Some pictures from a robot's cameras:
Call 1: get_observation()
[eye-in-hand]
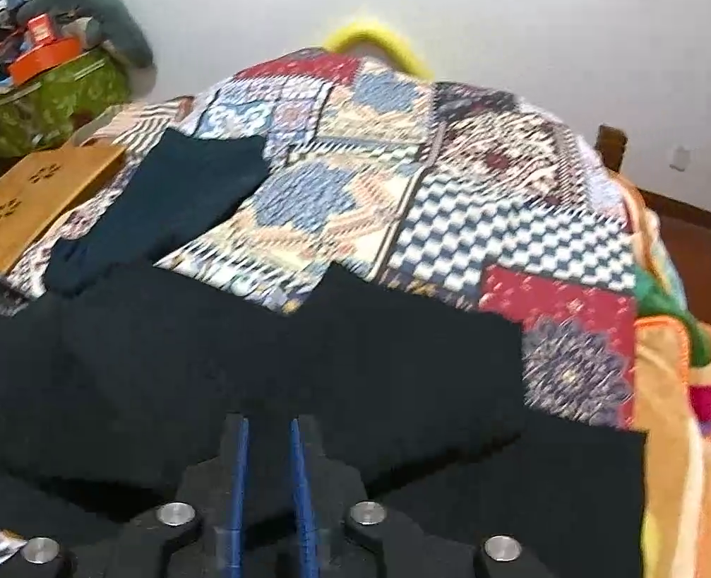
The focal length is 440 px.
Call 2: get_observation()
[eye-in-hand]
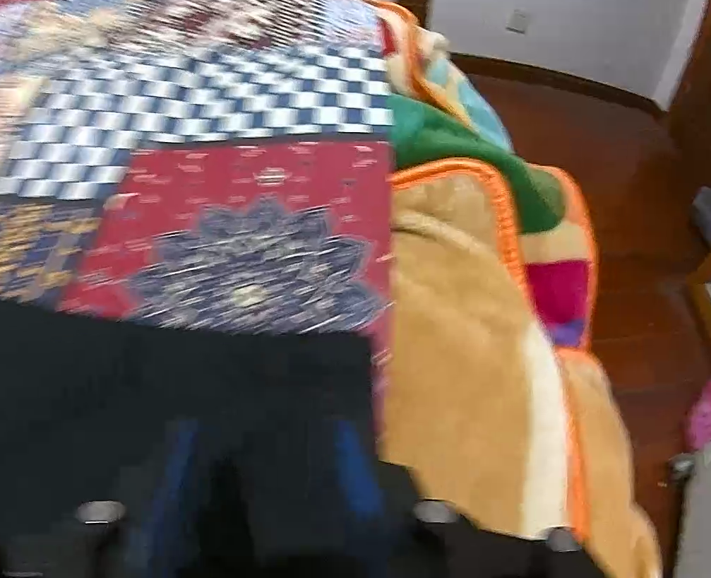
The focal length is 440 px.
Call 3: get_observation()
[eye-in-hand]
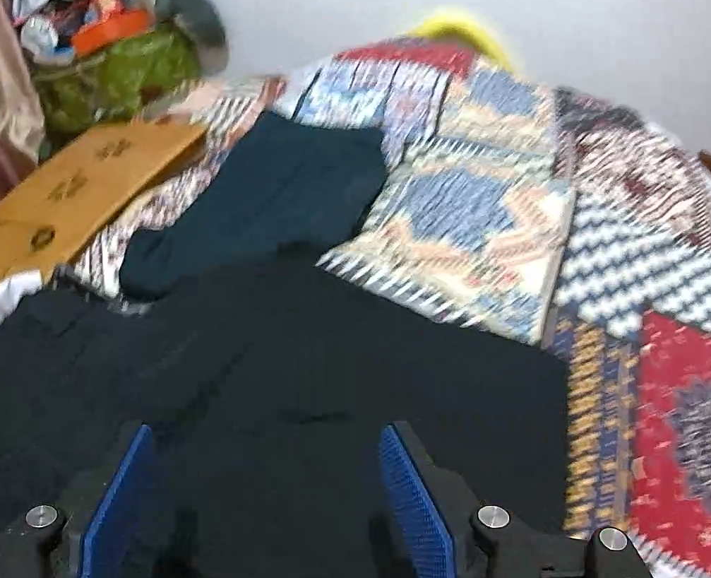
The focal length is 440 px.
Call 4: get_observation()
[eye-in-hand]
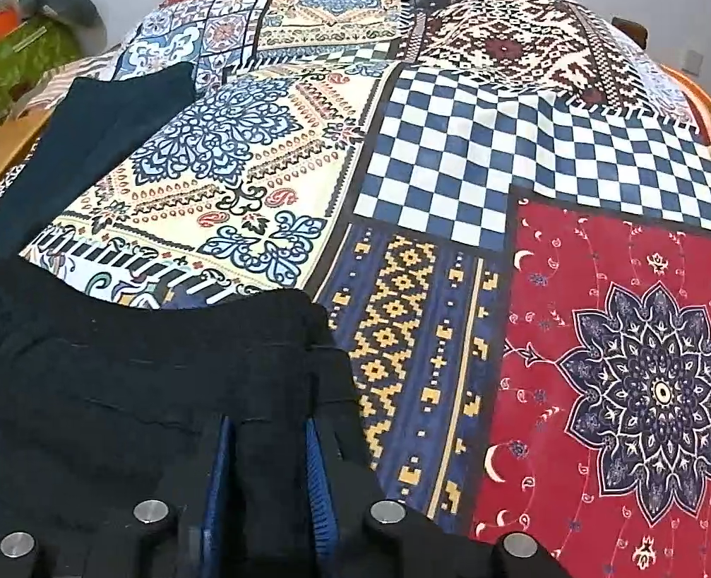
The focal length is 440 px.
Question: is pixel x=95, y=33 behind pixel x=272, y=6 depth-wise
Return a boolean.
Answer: True

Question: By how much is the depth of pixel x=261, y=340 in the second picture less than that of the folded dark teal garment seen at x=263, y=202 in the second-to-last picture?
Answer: 0.259 metres

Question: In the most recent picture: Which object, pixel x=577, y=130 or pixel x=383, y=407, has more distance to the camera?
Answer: Pixel x=577, y=130

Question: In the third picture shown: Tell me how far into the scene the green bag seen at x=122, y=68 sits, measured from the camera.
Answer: 1.181 metres

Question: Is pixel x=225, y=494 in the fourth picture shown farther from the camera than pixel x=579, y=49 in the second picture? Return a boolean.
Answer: False

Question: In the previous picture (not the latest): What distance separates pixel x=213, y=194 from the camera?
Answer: 0.487 metres

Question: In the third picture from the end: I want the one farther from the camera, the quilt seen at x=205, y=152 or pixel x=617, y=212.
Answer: Pixel x=617, y=212

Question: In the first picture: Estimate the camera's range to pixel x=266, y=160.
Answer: 0.590 metres

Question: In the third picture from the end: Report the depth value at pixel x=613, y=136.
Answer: 1.548 metres

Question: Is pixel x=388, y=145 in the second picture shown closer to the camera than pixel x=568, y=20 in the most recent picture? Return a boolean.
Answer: True

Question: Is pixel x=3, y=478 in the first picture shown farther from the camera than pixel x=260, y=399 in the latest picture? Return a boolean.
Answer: True

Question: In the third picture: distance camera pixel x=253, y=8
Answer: 1.347 metres

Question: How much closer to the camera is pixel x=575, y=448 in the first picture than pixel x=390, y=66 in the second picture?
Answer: 0.044 metres

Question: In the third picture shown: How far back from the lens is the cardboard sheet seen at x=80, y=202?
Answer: 0.585 metres

